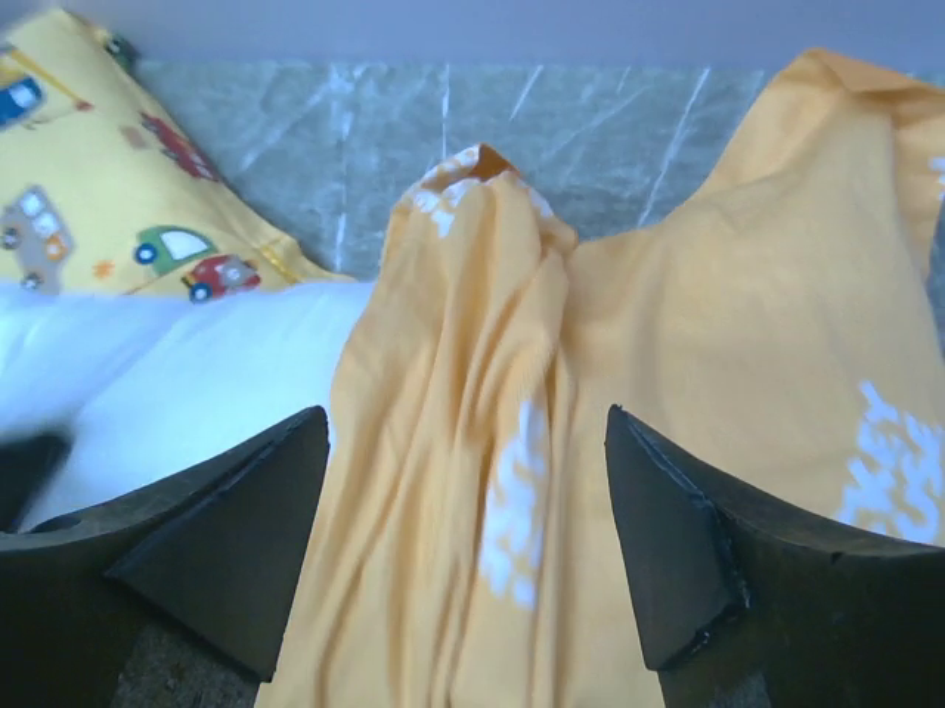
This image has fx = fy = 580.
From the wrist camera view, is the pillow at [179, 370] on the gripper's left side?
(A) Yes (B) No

A

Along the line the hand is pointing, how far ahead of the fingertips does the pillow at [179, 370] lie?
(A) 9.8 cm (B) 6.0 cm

A

